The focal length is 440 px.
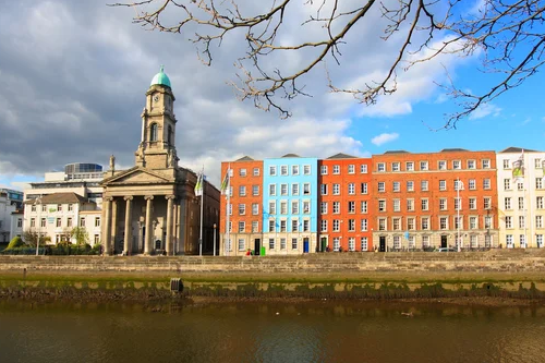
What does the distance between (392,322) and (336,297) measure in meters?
9.52

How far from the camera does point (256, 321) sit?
1107 inches

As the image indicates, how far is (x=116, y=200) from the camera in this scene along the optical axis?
66249 mm

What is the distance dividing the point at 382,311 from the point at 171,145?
48.5 metres

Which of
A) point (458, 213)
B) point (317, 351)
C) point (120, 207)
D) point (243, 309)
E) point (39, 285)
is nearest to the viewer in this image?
point (317, 351)

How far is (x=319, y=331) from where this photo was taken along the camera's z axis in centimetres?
2500

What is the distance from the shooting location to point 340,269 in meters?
41.6

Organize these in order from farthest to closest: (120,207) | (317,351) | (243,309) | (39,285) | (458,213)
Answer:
(120,207)
(458,213)
(39,285)
(243,309)
(317,351)

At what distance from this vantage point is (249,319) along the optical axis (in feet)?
93.4

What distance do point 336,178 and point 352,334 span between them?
37045 millimetres

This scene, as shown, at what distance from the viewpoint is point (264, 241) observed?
60078mm

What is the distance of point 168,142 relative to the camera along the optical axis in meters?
70.4

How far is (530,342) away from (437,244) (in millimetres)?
33798

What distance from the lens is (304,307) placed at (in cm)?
3340

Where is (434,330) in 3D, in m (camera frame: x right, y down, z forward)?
(9.22, 8.52, 25.29)

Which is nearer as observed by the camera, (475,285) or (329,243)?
(475,285)

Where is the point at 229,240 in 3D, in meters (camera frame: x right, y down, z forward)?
(-6.00, 8.19, 60.70)

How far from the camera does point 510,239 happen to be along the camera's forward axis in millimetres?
55329

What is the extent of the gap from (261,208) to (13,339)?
39988mm

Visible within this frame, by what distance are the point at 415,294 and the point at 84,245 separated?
4971cm

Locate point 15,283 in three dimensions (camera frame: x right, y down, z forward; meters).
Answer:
(-24.37, 9.73, 40.78)

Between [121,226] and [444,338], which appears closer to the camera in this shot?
[444,338]

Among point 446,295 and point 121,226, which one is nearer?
point 446,295
